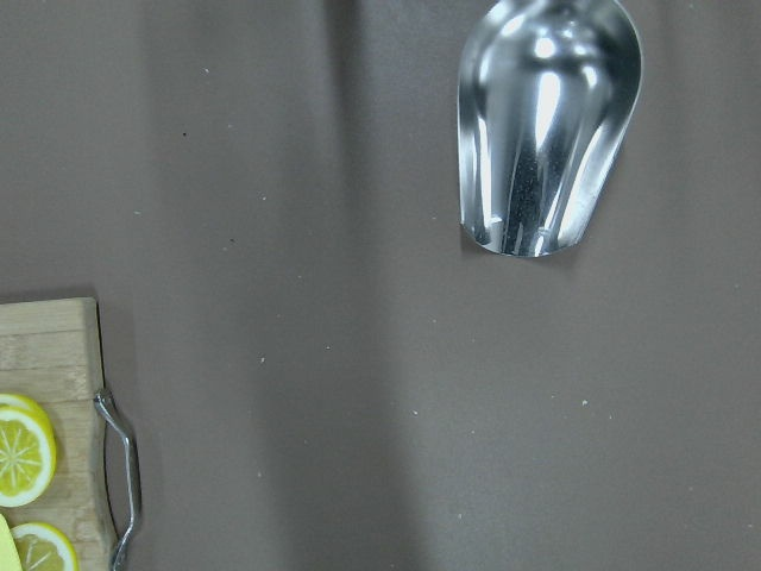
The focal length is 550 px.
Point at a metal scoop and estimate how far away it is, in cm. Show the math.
Position in the image: (551, 68)
Opposite edges: (459, 128), (624, 128)
Size in the image = 624 − 459 = 165 px
Real size ≈ 8.9 cm
Depth = focal length × real size / size in the image = 550 × 8.9 / 165 = 29.7 cm
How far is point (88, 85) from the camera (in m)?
0.36
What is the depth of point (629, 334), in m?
0.33
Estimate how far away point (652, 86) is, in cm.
32.4
